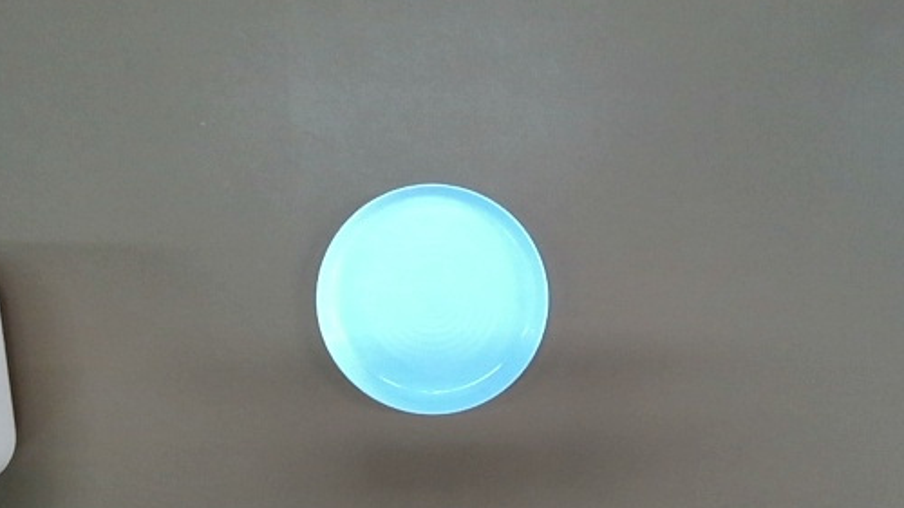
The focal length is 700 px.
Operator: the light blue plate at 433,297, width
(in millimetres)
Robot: Roughly 185 mm.
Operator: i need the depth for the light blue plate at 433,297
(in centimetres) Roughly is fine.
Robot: Depth: 57 cm.
